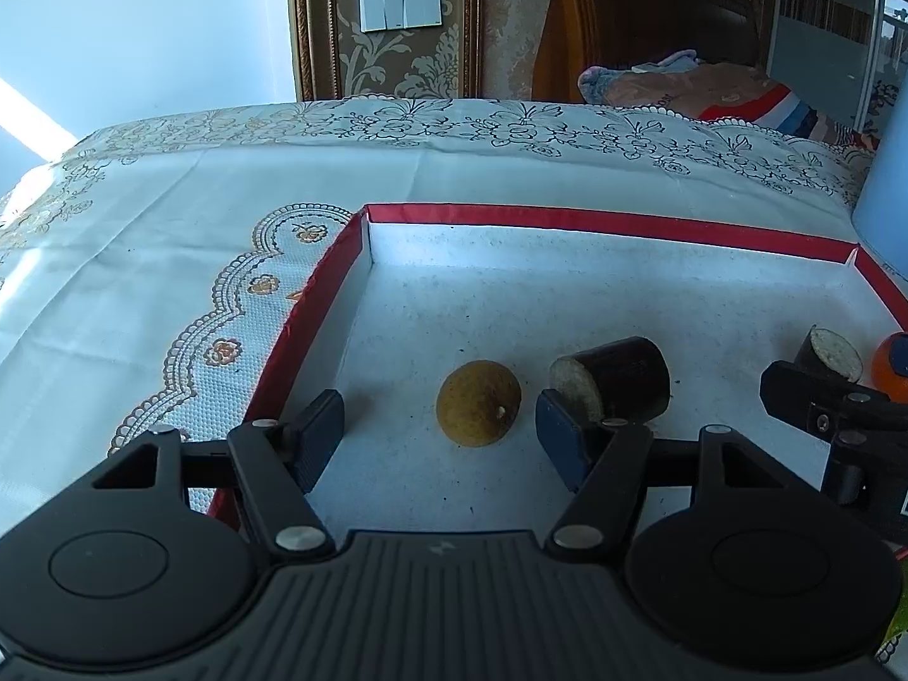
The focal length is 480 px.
(1) Ignore everything else; how wide is the round yellow-brown fruit?
Solution: roughly 2.8 cm
(2) The round yellow-brown fruit and the shallow red-rimmed white tray: which is further from the camera?
Solution: the shallow red-rimmed white tray
